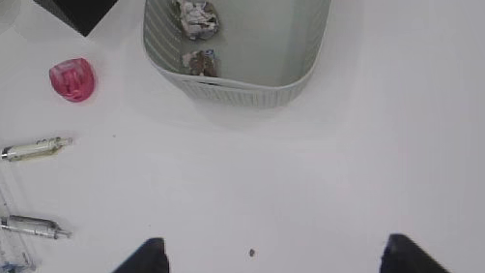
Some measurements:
How far forward must the end effector still travel before its fingertips come level with the pink sharpener at 73,80?
[A] 36 cm
[B] 17 cm
[C] 24 cm
[D] 11 cm
=> [A]
How far do I need to slide sideways to line up with the pink sharpener at 73,80?
[A] right: 19 cm
[B] left: 19 cm
=> [B]
